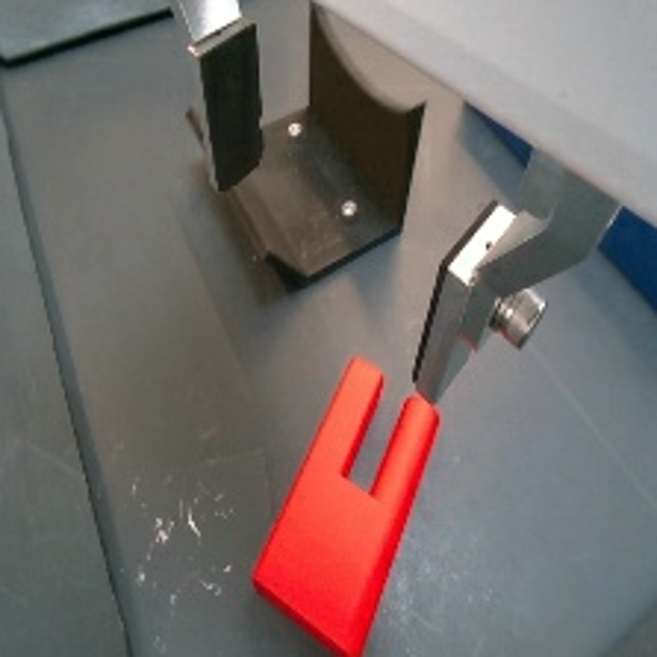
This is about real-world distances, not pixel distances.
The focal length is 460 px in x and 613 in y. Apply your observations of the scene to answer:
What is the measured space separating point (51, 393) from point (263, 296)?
12.6cm

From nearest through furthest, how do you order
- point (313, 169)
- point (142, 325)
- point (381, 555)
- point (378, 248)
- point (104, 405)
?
point (381, 555)
point (104, 405)
point (142, 325)
point (378, 248)
point (313, 169)

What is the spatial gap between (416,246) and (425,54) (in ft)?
0.802

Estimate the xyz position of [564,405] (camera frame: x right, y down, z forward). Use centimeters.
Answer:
(13.3, 3.3, 26.6)

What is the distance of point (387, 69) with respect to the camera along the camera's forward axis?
0.417m

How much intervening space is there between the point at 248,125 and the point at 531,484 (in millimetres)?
194

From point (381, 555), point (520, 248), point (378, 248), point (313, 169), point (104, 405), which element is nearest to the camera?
point (520, 248)

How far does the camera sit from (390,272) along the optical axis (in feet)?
1.001

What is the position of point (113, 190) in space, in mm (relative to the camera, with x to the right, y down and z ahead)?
(-157, -76, 329)

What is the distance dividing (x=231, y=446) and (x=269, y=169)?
0.538 feet

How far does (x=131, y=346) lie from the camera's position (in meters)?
0.268

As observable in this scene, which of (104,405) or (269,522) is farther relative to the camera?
(104,405)

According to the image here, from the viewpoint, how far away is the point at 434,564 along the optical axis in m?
0.220

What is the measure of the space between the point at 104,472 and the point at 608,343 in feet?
0.973

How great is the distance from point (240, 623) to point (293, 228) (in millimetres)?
185

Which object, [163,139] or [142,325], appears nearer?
[142,325]

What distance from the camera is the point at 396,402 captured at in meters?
0.260

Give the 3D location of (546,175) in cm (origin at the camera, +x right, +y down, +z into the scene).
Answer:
(4.5, -2.4, 9.8)

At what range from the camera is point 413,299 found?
0.295m

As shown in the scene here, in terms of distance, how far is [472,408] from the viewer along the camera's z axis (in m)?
0.261

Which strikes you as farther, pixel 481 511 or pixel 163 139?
pixel 163 139

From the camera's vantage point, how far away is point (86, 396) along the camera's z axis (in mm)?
250

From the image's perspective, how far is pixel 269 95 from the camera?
1.279 feet
